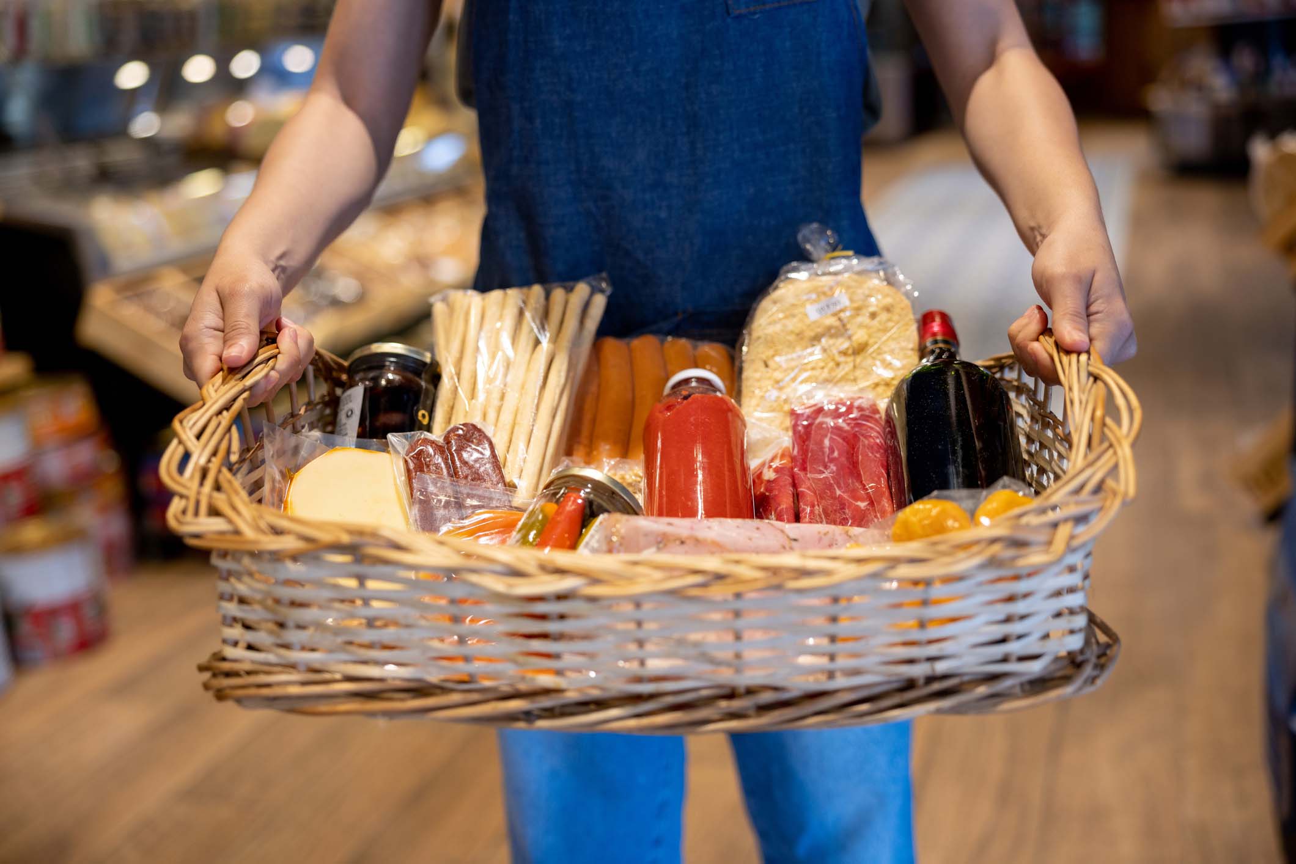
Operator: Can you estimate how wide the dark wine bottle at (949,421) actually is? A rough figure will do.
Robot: 0.1 m
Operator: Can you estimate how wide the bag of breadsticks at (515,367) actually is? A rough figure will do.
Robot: 0.1 m
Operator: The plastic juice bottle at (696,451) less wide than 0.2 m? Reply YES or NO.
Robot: YES
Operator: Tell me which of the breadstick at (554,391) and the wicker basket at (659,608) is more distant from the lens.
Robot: The breadstick
